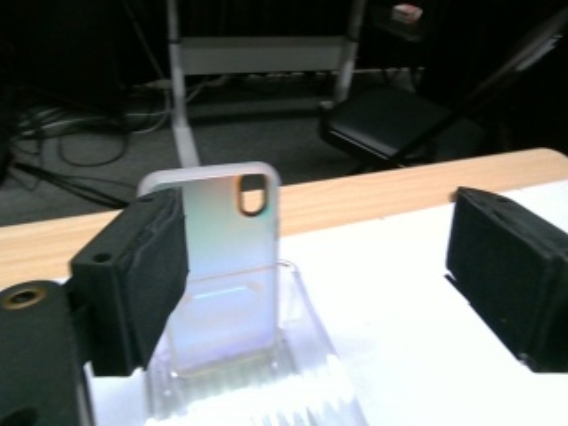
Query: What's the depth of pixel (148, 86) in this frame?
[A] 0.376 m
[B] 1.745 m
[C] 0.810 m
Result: [B]
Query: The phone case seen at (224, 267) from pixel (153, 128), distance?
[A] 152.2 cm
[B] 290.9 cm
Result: [A]
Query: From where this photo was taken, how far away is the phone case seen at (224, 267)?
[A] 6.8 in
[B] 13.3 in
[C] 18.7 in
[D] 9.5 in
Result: [D]
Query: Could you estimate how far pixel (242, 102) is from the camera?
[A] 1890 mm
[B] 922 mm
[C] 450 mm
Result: [A]
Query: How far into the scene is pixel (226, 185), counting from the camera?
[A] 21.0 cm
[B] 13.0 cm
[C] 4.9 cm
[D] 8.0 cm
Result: [A]
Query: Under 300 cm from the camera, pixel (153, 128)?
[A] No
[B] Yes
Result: [B]
